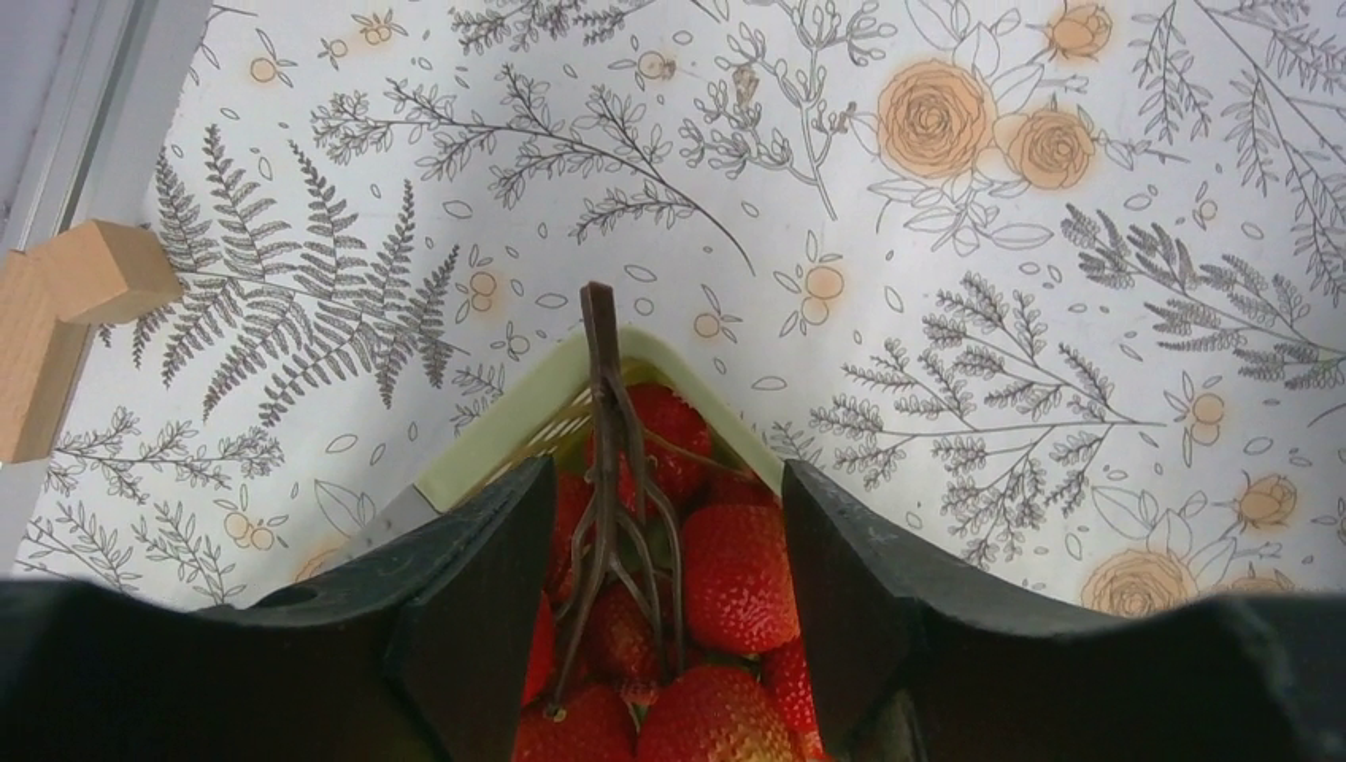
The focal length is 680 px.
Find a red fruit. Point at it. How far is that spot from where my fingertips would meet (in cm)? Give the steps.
Where the fingertips would meet: at (666, 474), depth ~ 14.9 cm
Red fruit: at (735, 562), depth ~ 16.5 cm
Ahead = object depth - fingertip depth = 16.5 - 14.9 = 1.6 cm
Right of the fingertips ~ 1.7 cm
Down from the fingertips ~ 2.3 cm
Total distance = sqrt(ahead**2 + right**2 + down**2) = sqrt(1.6**2 + 1.7**2 + 2.3**2) = 3.3 cm
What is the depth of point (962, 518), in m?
0.236
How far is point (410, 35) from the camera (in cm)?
23.2
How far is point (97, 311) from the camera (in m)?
0.220
